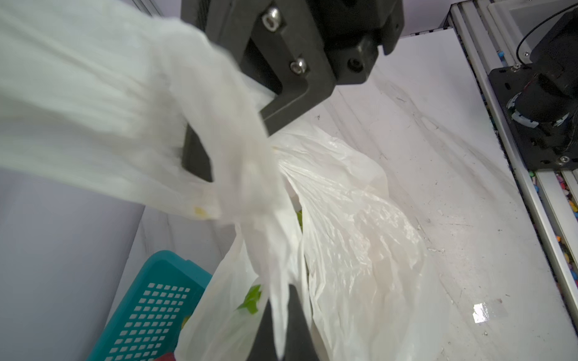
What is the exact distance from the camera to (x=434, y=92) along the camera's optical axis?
16.71 inches

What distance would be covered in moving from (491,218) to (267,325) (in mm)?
397

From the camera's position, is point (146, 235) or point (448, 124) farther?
point (146, 235)

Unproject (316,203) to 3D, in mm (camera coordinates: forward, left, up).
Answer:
(143, -18, -14)

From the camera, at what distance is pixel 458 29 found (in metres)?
0.479

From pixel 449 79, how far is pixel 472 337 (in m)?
0.422

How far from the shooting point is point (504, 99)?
0.379 m

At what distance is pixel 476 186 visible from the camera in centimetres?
33.9

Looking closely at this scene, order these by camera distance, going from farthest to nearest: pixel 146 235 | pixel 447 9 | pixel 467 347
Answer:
pixel 447 9 → pixel 146 235 → pixel 467 347

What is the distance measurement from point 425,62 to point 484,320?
452 mm

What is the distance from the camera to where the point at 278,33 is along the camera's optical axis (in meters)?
0.082

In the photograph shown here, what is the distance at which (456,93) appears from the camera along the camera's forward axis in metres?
0.413

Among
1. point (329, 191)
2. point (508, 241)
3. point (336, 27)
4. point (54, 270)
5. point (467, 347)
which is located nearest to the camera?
point (336, 27)

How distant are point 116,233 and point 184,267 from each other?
0.884 feet

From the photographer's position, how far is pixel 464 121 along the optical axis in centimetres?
38.6

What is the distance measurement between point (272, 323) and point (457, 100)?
506 mm

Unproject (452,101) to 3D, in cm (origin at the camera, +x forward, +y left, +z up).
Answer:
(40.7, -31.4, 14.2)

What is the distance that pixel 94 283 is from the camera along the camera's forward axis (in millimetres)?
395

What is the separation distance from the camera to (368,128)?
0.428 meters

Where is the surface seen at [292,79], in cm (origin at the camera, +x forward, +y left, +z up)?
(10.0, -0.2, 4.5)

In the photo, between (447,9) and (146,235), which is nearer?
(146,235)

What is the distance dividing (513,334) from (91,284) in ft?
2.193

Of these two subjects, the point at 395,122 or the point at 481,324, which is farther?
the point at 395,122
